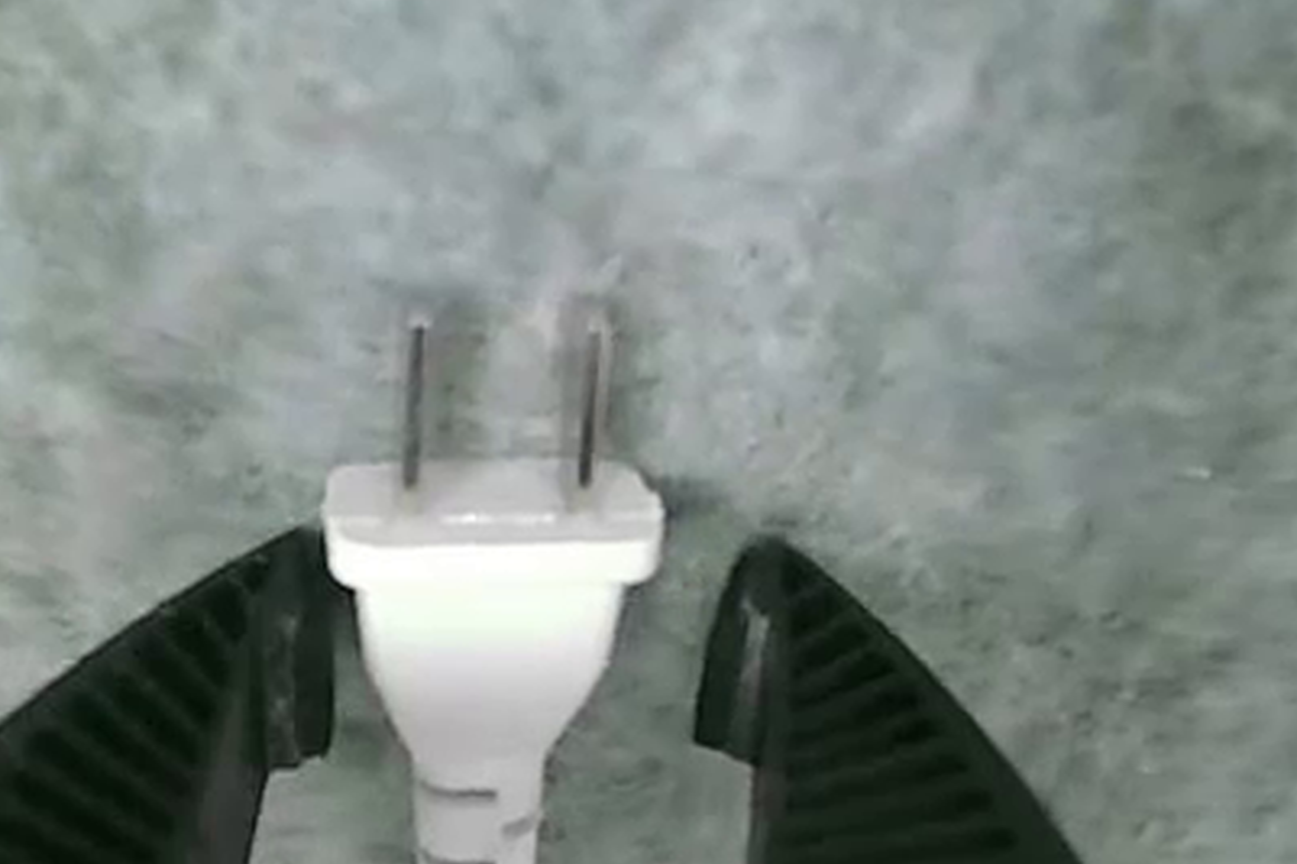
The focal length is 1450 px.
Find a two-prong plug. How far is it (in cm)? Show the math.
Location: (486, 626)
Opposite edges: (364, 650), (654, 570)
Span in the image = sqrt((654 - 364)**2 + (650 - 570)**2) = 301 px
Real span ~ 2.3 cm
Distance from the camera = focal length * real span / span in the image = 1450 * 2.3 / 301 = 11.1 cm
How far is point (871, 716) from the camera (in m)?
0.10
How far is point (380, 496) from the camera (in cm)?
11.5
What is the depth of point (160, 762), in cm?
9.9
